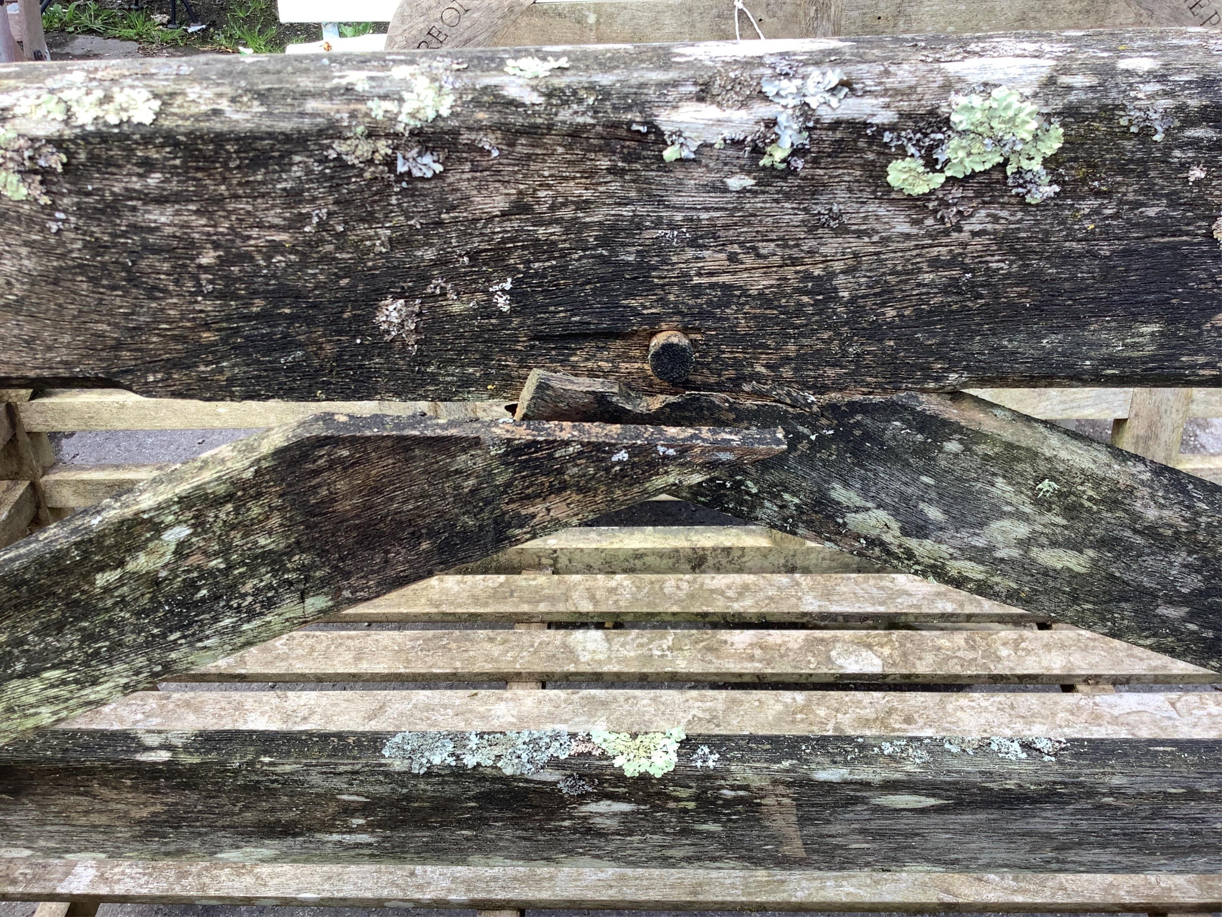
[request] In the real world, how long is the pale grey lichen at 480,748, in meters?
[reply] 0.07
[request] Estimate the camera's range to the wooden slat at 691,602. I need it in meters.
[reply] 0.57
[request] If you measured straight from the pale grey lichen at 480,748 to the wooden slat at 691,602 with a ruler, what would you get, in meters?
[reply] 0.24
